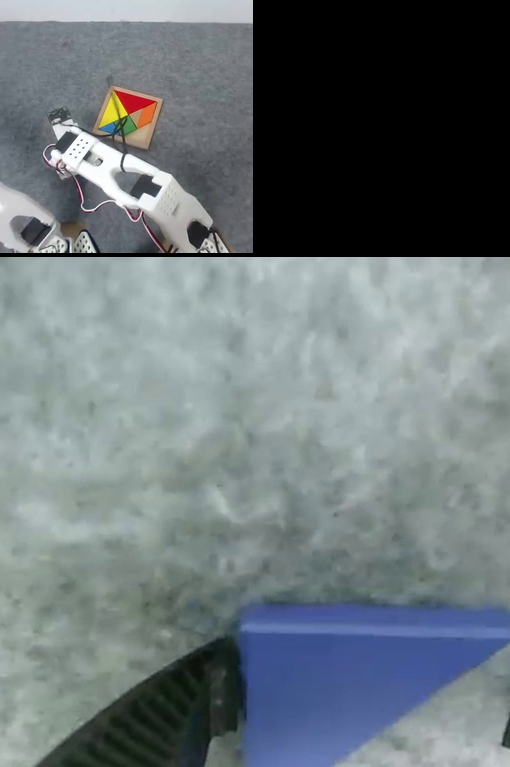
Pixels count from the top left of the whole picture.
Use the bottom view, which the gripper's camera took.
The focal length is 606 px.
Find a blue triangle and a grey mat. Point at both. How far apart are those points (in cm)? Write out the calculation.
Blue triangle: at (340, 671), depth: about 12.3 cm
Grey mat: at (241, 398), depth: about 11.2 cm
Offset in the image plane: about 5.6 cm
Depth offset = 12.3 - 11.2 = 1.1 cm
Total distance = sqrt(offset in the image plane^2 + depth offset^2) = sqrt(5.6^2 + 1.1^2) = 5.7 cm
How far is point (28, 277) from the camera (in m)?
0.11
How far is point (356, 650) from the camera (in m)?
0.12
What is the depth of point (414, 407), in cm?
10.9
